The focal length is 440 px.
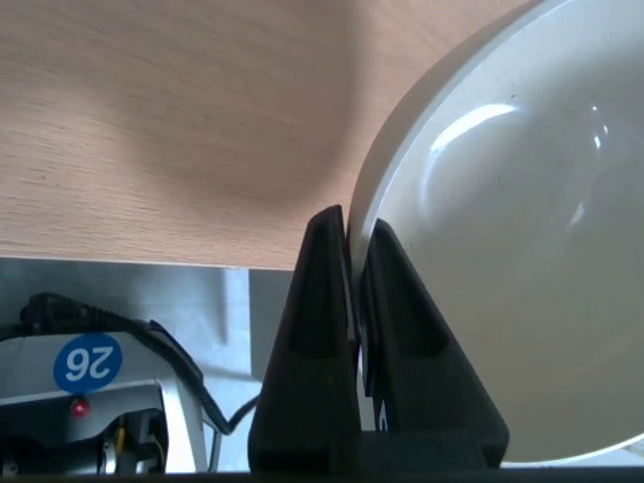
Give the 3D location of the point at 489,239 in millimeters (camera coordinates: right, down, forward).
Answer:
(70, -1, 183)

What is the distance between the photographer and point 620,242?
185mm

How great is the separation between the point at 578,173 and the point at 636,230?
37 mm

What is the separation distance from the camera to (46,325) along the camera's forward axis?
62.4cm

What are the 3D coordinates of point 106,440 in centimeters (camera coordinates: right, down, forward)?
(-31.7, 29.4, 64.0)

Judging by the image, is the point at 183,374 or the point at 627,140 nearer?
the point at 627,140

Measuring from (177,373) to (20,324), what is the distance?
252mm

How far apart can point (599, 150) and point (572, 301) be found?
0.06m

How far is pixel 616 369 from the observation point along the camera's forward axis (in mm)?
179

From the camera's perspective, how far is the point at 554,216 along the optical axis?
185 millimetres

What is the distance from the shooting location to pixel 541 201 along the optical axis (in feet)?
0.59

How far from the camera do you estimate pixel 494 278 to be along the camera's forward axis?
18.7 cm

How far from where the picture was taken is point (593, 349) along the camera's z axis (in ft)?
0.61

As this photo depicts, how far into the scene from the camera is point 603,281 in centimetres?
18.9

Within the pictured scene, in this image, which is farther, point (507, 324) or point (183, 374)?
point (183, 374)

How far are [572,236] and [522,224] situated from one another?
2.5 cm
